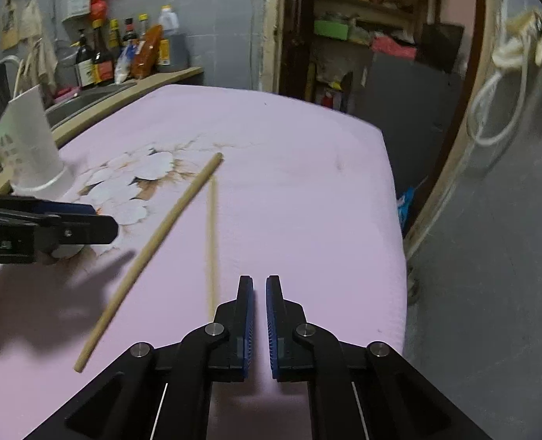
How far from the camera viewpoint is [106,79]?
584 millimetres

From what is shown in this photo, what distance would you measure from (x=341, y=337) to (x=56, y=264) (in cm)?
21.8

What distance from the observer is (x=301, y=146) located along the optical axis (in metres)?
0.278

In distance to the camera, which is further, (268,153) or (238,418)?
(268,153)

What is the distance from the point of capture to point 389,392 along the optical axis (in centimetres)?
4.7

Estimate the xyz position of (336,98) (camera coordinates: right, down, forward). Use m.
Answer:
(0.481, -0.870, 1.518)

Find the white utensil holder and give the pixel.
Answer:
(30,148)

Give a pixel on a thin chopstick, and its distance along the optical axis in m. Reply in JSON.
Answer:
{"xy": [212, 234], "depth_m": 0.173}

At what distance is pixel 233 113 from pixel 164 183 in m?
0.180

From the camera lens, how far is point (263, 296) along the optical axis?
0.140m

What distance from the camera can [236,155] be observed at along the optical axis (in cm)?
25.4

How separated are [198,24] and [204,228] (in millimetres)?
797

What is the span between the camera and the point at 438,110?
840 mm

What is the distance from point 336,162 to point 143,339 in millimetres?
246

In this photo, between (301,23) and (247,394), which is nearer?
(247,394)

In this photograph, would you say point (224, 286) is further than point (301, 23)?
No

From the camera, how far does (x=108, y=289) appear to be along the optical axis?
13.1 cm

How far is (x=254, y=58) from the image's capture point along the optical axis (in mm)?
647

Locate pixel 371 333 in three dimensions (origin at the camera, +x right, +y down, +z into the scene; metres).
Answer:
(0.061, 0.068, 0.124)
